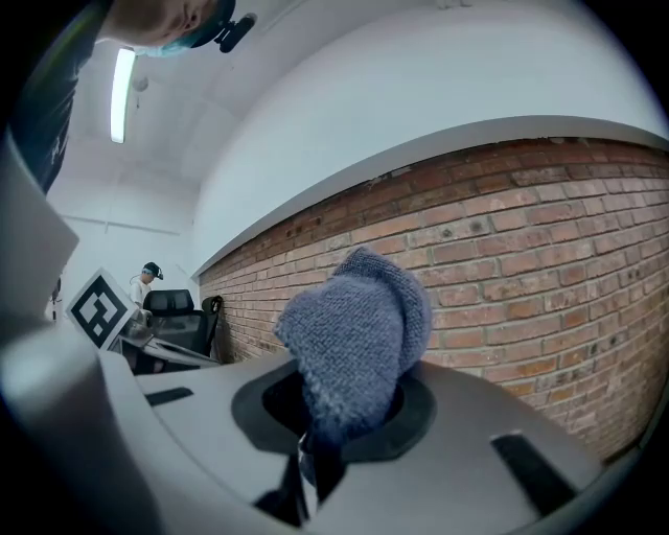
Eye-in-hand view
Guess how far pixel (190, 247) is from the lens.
79.5 inches
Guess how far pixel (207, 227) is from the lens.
52.7 inches
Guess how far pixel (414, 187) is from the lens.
17.6 inches
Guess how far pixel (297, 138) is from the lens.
23.0 inches
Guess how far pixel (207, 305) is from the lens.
46.2 inches
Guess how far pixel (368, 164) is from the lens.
16.4 inches
